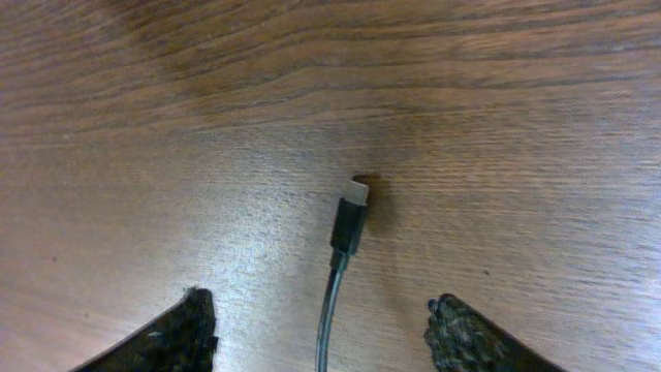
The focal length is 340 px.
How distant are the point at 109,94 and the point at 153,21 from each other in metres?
0.050

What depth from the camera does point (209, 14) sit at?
11.8cm

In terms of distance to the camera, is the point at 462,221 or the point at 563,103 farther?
the point at 462,221

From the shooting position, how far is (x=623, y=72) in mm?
79

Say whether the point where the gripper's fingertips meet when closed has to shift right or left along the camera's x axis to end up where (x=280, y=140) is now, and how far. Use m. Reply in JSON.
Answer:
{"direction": "left", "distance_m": 0.018}

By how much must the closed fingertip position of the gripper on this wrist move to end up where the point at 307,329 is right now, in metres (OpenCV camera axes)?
(-0.010, 0.036, 0.070)

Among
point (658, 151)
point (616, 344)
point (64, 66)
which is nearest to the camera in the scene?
point (658, 151)

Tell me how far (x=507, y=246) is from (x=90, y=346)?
1.213ft

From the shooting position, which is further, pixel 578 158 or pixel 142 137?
pixel 142 137

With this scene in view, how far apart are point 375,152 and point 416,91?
2.4 cm

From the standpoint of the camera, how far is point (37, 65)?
0.564ft

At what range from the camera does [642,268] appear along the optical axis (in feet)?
0.306

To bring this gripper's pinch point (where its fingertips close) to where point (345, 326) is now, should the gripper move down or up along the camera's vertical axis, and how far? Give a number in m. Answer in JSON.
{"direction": "down", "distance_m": 0.030}

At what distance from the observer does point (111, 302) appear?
251 millimetres

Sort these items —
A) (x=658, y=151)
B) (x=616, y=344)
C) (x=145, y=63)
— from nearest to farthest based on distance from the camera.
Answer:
1. (x=658, y=151)
2. (x=616, y=344)
3. (x=145, y=63)

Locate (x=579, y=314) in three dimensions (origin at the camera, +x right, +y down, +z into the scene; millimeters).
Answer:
(81, 41, 106)

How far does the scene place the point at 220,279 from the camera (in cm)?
18.0

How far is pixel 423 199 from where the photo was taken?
11.3cm

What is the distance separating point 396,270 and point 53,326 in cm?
37.8

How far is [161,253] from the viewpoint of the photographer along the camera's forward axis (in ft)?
0.636

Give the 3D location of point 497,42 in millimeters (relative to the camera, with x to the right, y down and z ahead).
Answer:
(44, -37, 87)

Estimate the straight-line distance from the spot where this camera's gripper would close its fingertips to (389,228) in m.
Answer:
0.041

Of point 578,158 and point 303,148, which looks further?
point 303,148

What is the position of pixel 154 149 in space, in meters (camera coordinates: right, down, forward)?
(-0.083, -0.017, 0.160)

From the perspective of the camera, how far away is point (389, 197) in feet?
0.386

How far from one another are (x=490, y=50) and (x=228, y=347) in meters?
0.207

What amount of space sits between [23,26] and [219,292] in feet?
0.544
